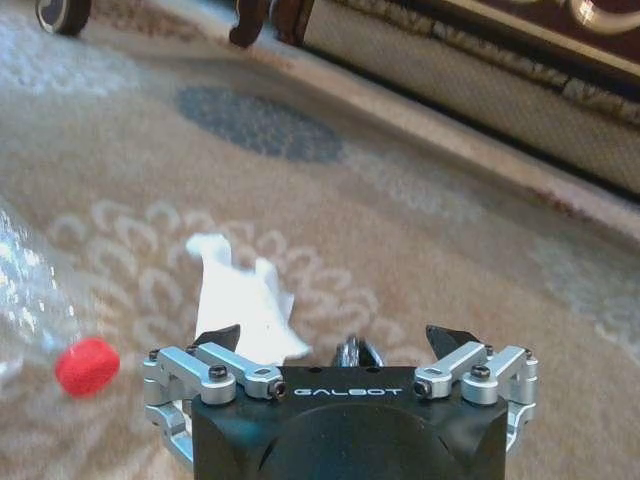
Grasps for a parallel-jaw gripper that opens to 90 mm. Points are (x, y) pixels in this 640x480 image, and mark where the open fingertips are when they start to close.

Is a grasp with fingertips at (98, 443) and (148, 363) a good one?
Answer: No

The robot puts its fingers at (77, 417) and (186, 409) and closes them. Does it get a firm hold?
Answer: No

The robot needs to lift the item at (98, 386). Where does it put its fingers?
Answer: [[26, 412], [134, 364]]

